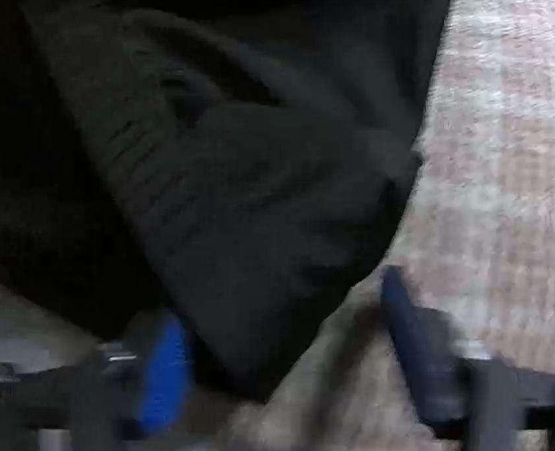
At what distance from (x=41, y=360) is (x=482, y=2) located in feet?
0.825

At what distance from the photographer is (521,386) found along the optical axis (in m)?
0.064

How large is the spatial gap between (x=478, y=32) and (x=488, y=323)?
10.6 cm

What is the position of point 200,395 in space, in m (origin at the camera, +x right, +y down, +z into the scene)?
(-0.027, 0.060, 0.131)

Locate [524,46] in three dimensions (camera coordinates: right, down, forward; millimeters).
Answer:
(93, -64, 120)

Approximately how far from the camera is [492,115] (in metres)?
0.120

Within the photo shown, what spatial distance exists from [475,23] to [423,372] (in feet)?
0.426

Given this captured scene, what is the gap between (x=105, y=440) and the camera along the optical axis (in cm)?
5.6

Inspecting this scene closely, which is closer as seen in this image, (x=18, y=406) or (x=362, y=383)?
(x=18, y=406)

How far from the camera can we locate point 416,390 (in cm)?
7.2

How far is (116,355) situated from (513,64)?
152mm

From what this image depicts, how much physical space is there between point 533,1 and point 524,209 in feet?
0.296

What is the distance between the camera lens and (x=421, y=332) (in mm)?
84

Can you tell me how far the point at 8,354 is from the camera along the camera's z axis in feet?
0.567

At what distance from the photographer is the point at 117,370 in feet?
0.247

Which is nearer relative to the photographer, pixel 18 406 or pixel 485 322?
pixel 18 406

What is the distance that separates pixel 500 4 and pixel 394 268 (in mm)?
116

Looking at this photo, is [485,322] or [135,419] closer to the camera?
[135,419]

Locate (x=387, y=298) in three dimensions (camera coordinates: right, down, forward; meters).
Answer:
(0.028, 0.019, 0.102)

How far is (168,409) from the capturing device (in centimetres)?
7.4

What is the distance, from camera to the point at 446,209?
119 mm
